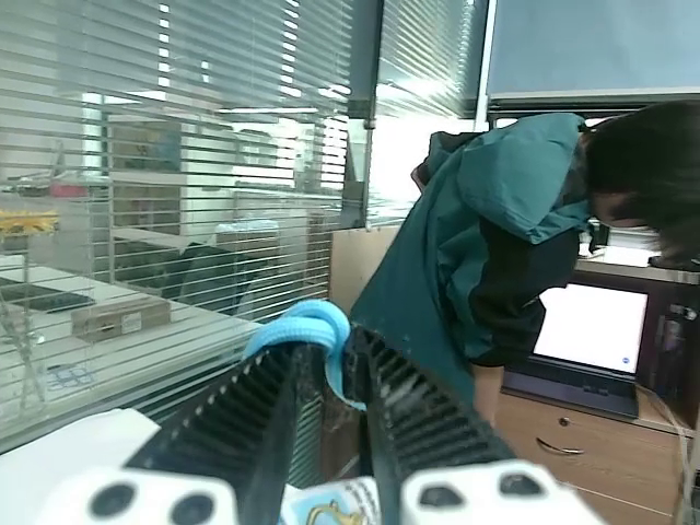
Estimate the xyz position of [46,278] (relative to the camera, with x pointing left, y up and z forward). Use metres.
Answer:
(0.414, -0.020, 0.651)

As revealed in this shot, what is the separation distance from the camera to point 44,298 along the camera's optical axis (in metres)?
0.652

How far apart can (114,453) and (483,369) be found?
57.2cm

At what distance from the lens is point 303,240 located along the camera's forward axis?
1053 mm

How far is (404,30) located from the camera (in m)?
1.267

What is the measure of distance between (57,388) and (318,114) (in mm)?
696

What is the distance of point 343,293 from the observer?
3.692 feet

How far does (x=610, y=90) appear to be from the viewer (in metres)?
1.707

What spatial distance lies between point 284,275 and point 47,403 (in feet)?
1.544

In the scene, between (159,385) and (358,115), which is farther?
(358,115)

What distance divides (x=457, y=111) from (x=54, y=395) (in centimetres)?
134.9

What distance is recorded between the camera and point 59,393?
0.684 meters

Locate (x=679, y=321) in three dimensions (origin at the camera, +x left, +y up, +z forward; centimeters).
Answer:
(-63.9, -11.6, 99.1)

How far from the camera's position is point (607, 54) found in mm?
1707

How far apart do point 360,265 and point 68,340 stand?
0.625 metres

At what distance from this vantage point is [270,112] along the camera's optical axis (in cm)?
94.1

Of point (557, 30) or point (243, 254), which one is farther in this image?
point (557, 30)

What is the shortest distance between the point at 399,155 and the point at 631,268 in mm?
628

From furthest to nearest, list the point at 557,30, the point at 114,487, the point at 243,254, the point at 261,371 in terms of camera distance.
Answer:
1. the point at 557,30
2. the point at 243,254
3. the point at 261,371
4. the point at 114,487

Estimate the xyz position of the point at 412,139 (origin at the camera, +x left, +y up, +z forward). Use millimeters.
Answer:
(-145, 344, 1373)

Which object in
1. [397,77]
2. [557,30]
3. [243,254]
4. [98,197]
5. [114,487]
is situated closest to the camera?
[114,487]

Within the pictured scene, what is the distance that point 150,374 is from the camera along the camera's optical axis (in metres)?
0.799

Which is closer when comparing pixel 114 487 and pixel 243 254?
pixel 114 487
